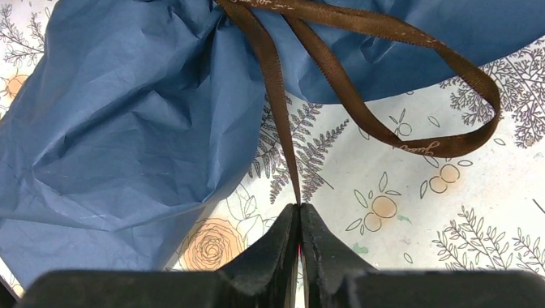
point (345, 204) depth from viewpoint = 18 centimetres
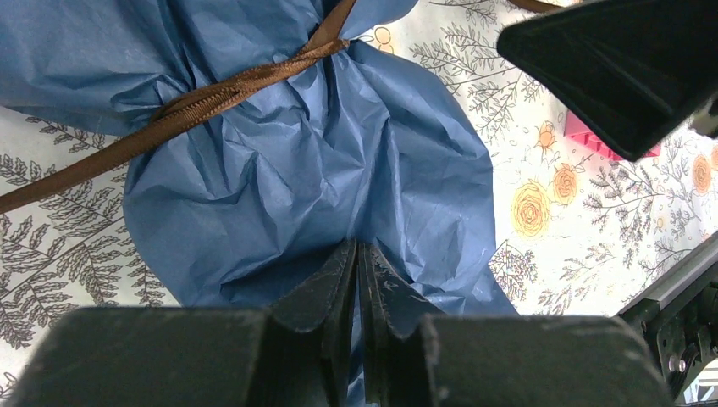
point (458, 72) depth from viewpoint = 21 centimetres
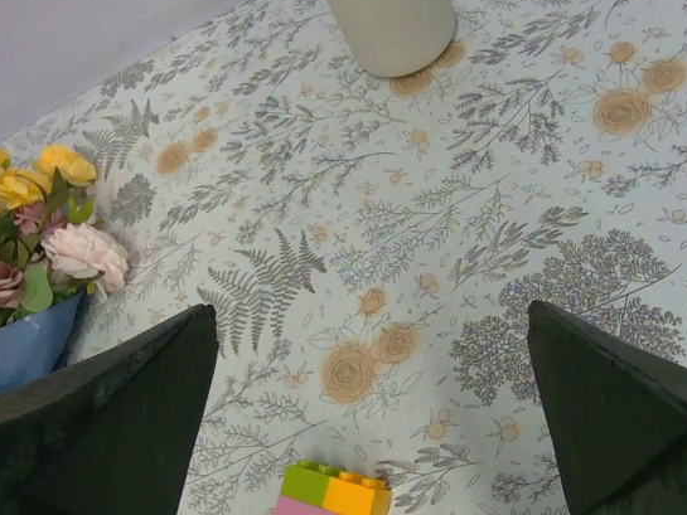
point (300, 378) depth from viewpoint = 42 centimetres
